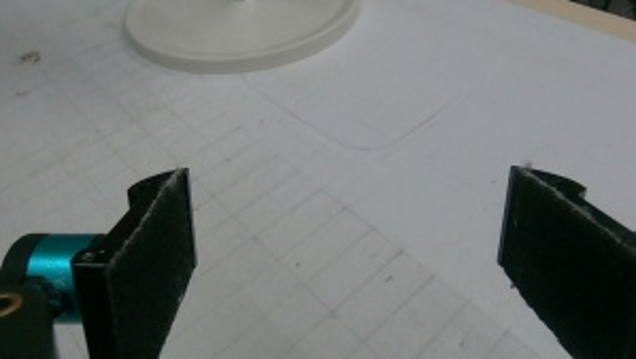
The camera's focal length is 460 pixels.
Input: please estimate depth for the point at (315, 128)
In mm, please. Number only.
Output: 297
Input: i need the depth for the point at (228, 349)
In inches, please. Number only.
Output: 7.8
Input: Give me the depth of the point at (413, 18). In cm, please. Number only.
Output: 38.9
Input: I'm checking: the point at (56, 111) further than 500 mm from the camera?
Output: No.
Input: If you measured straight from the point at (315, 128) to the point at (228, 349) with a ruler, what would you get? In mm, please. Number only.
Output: 149
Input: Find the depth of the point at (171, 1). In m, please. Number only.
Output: 0.411
